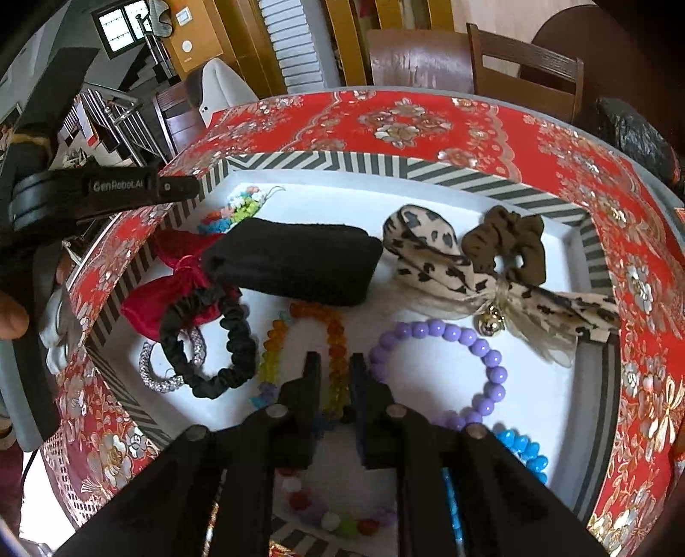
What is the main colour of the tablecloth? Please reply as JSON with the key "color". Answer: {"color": "red"}
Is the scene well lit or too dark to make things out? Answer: Well lit
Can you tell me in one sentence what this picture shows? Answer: A dark gripper reaches over a tray of hair accessories and beaded bracelets on a table with a patterned cloth, with chairs in the background.
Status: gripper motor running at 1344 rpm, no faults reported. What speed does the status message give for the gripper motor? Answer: 1344 rpm
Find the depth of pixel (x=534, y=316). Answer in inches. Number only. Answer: 4.1
